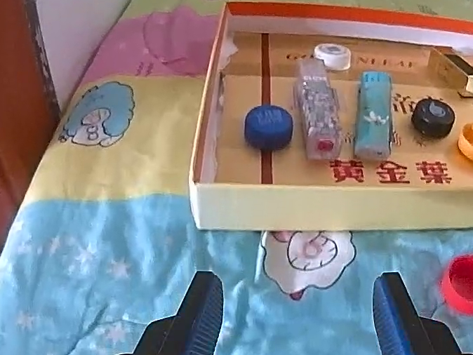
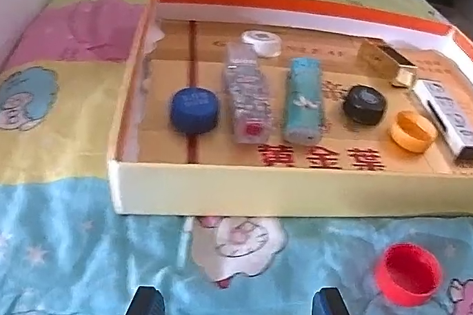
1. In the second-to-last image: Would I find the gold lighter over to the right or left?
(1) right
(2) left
1
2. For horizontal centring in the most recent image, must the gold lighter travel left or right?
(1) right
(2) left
2
